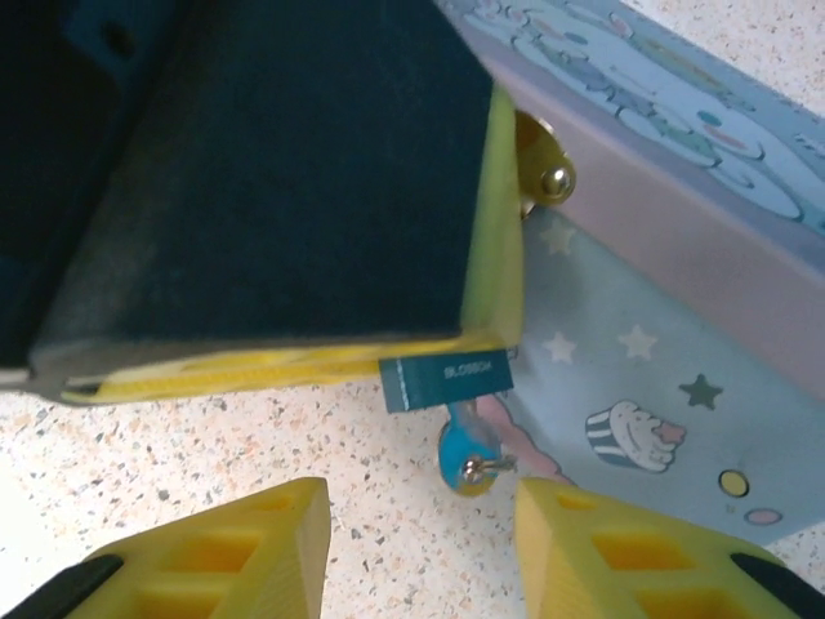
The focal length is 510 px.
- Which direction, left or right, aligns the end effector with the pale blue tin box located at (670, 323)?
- Confirmed: right.
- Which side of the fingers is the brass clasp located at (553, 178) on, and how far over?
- Maybe 2 cm to the right.
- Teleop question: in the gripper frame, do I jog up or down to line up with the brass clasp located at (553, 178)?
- To aim directly at the brass clasp located at (553, 178), the end effector must shift, in its own frame, up.
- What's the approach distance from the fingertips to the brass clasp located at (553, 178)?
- 2 cm in the pointing direction.
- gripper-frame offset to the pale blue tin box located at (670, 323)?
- It's 5 cm to the right, 3 cm up and 1 cm forward in the gripper's frame.
